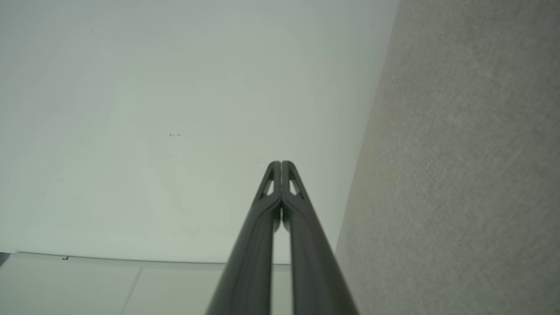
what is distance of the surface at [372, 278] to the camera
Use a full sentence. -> The distance from the camera to the surface at [372, 278] is 0.323 meters.
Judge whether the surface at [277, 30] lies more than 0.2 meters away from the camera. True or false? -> True.
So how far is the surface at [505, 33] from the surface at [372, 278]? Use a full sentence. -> Measured in 3D, the distance from the surface at [505, 33] to the surface at [372, 278] is 0.333 meters.
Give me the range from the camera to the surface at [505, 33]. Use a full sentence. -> The estimated depth of the surface at [505, 33] from the camera is 0.127 meters.
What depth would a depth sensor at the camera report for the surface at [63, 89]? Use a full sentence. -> From the lens, the surface at [63, 89] is about 0.579 meters away.
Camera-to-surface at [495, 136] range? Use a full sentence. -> Measured from the camera, the surface at [495, 136] is 0.135 meters away.
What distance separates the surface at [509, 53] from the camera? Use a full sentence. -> The surface at [509, 53] appears at a camera distance of 0.125 meters.
